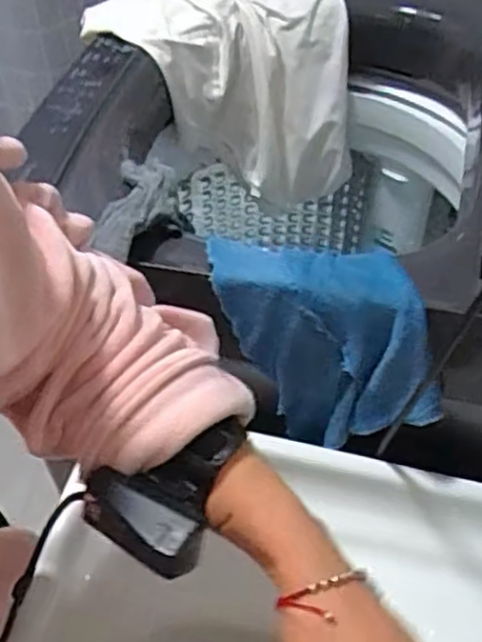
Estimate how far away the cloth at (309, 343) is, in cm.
56.9
